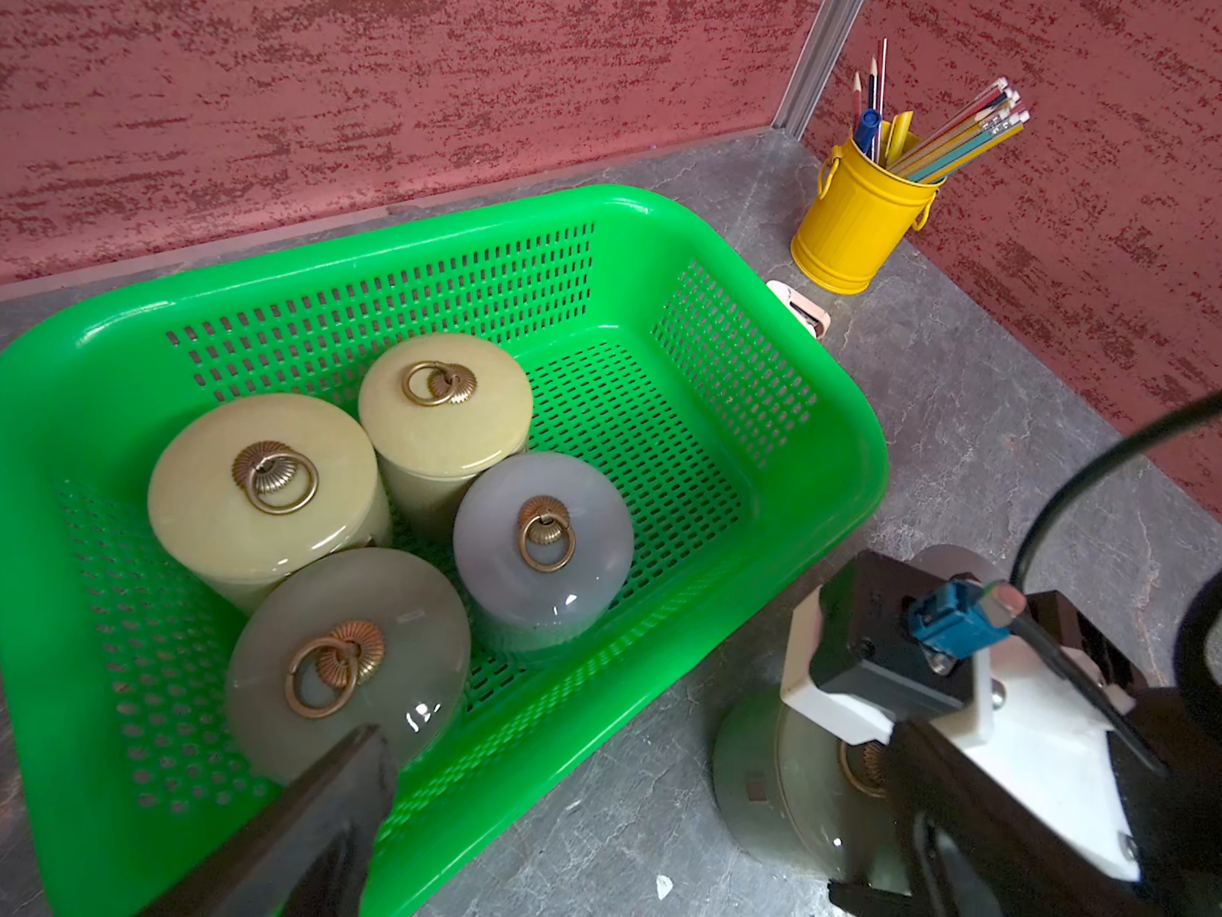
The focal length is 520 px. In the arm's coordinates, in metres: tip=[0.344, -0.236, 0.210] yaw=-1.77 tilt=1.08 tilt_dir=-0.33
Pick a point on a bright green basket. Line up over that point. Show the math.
Bright green basket: at (824, 382)
Spot straight below the gripper: (569, 783)
Offset right in the image ≈ 0.145 m
Offset up in the image ≈ 0.204 m
Image right, in the arm's axes = (cos(yaw), sin(yaw)) = (cos(-1.77), sin(-1.77)) = (-0.198, -0.980)
Image up, in the arm's axes = (-sin(yaw), cos(yaw)) = (0.980, -0.198)
Move = offset right * image right + offset up * image up = 0.145 * (-0.198, -0.980) + 0.204 * (0.980, -0.198) = (0.171, -0.182) m
Target = tip + move = (0.344, -0.236) + (0.171, -0.182) = (0.515, -0.418) m
Distance to move = sqrt(0.171^2 + (-0.182)^2) = 0.250 m
Lined up to begin with (within 0.02 m)? 0.250 >= 0.02, so no
